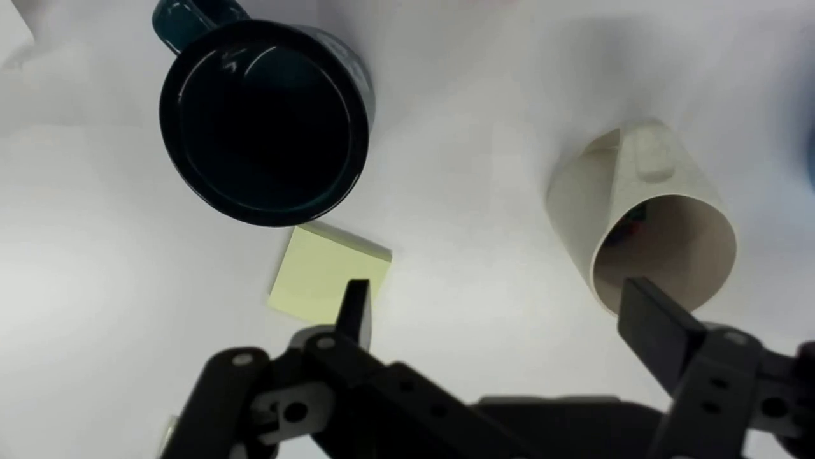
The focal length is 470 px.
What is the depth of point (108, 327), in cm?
40.4
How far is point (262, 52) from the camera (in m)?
0.287
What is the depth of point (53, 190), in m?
0.347
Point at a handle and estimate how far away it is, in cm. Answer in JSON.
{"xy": [185, 18], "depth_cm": 22.1}
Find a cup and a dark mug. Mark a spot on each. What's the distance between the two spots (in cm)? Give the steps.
Cup: at (640, 224), depth ≈ 32.8 cm
Dark mug: at (267, 101), depth ≈ 29.9 cm
Offset across the image ≈ 26.4 cm
Depth offset = 32.8 - 29.9 = 2.9 cm
Distance = sqrt(offset across the image^2 + depth offset^2) = sqrt(26.4^2 + 2.9^2) = 26.6 cm
